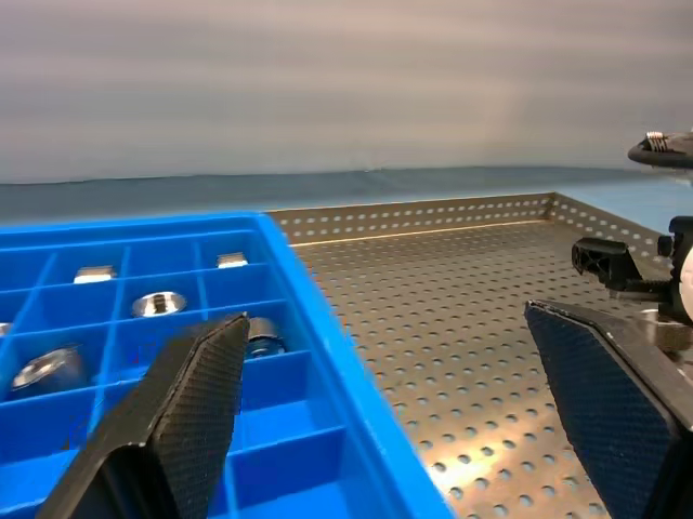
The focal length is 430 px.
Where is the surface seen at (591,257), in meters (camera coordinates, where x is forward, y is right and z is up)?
(0.309, 0.178, 0.002)

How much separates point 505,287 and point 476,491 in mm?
231

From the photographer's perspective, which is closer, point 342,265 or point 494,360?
point 494,360

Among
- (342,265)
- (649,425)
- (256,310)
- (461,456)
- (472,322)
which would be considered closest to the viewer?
(649,425)

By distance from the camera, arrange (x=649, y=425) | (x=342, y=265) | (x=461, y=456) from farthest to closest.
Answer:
(x=342, y=265) → (x=461, y=456) → (x=649, y=425)

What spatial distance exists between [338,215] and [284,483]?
0.317 meters

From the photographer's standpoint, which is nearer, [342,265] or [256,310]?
[256,310]

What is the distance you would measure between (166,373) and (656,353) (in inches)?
3.23

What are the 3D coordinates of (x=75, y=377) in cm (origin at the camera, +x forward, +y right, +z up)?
(21.7, -14.0, -6.1)

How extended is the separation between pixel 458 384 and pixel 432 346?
0.131ft

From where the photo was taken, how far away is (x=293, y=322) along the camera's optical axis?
255 millimetres

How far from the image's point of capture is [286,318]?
27.0 centimetres

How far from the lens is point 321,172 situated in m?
0.671

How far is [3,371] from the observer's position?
210mm

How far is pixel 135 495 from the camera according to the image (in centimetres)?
6.1

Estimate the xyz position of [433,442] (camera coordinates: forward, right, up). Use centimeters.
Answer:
(23.5, 4.8, -10.2)

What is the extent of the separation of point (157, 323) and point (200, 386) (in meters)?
0.196

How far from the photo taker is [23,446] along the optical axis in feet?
0.629

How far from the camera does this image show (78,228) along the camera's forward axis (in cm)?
31.3

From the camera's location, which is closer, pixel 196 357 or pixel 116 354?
pixel 196 357

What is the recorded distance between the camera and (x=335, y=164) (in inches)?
26.52

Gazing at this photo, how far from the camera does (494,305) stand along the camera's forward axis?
37.1 cm
